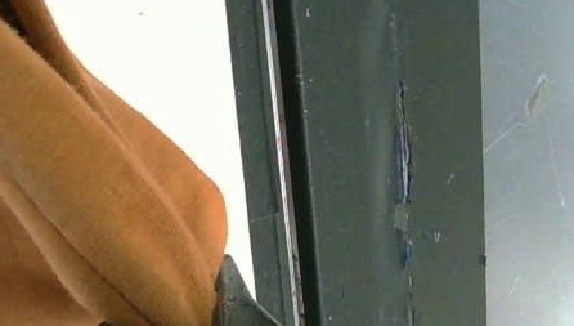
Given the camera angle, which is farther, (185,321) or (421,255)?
(421,255)

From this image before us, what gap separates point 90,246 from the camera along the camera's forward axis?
0.087 m

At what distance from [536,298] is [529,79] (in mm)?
148

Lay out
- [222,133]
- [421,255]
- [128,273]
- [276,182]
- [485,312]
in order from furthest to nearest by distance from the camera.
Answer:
[485,312] > [421,255] > [276,182] > [222,133] > [128,273]

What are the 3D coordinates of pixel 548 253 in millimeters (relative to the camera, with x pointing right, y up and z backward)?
(179, -63, -400)

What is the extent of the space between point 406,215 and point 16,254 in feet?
0.676

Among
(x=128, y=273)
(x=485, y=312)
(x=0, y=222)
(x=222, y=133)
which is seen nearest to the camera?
(x=128, y=273)

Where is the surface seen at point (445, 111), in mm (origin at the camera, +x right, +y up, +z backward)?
(84, 27, -312)

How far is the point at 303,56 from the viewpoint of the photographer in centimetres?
25.1

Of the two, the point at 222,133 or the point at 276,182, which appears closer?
the point at 222,133

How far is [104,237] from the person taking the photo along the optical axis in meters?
0.088

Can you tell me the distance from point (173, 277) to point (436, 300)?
0.845 feet

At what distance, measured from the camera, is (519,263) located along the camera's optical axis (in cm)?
37.6

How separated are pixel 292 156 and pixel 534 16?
0.205 m

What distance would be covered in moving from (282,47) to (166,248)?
0.543 ft

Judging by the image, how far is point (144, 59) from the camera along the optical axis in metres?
0.201

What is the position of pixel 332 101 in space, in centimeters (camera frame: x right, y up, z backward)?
(2.0, 2.8, -26.3)

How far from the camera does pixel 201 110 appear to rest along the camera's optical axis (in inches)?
8.54

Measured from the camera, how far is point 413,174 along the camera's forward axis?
0.981ft

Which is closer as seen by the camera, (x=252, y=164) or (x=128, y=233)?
(x=128, y=233)

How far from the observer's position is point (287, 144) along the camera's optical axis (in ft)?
0.820

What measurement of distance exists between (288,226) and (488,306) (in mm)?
172

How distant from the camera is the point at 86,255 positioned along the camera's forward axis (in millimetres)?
88
